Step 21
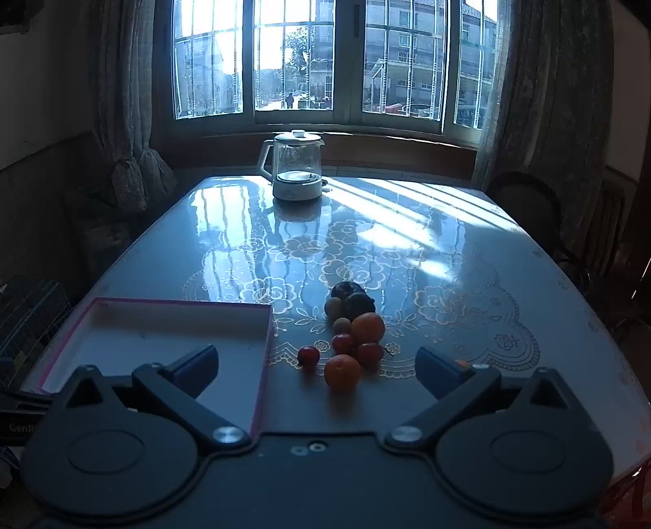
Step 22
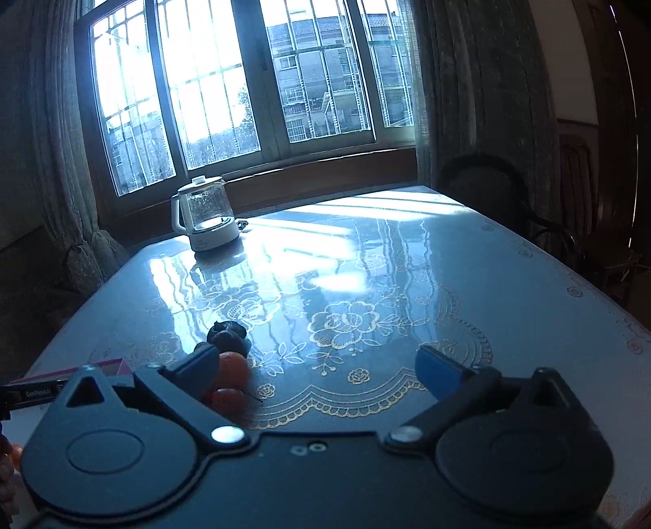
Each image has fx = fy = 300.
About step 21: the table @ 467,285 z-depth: 475 millimeters
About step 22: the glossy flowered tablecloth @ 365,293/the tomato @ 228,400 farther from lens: the glossy flowered tablecloth
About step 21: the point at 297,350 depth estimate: 364 millimeters
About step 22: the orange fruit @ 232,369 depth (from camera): 269 millimeters
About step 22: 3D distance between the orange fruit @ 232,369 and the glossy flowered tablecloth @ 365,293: 207 millimeters
